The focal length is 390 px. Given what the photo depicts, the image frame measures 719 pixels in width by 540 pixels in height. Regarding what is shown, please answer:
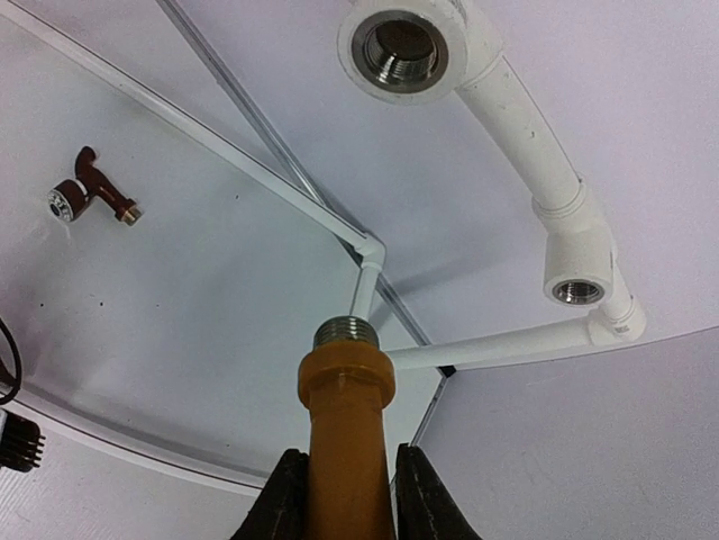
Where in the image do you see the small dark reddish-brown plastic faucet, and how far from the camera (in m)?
[99, 191], 0.356 m

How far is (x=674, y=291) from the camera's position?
16.13 inches

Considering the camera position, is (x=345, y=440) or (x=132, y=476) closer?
(x=345, y=440)

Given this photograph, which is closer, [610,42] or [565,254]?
[565,254]

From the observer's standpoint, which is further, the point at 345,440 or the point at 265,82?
the point at 265,82

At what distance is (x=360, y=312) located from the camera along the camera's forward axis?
577 millimetres

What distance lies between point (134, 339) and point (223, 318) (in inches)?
4.43

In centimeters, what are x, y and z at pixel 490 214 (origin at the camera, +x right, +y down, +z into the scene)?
(18.9, -7.8, 50.3)

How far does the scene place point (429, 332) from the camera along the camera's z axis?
70.7 cm

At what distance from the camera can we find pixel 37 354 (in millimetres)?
289

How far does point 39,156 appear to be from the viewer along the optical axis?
1.063 feet

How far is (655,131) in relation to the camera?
0.32 metres

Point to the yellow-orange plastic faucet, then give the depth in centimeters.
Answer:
(343, 440), 8.2 centimeters

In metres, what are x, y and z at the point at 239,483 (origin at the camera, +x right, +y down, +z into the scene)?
(-0.132, 0.249, 0.397)

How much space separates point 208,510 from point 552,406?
50.4 cm

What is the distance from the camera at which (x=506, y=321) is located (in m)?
0.60

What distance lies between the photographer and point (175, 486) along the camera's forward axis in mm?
348

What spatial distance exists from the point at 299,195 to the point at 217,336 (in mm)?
232

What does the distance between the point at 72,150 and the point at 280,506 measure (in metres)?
0.46
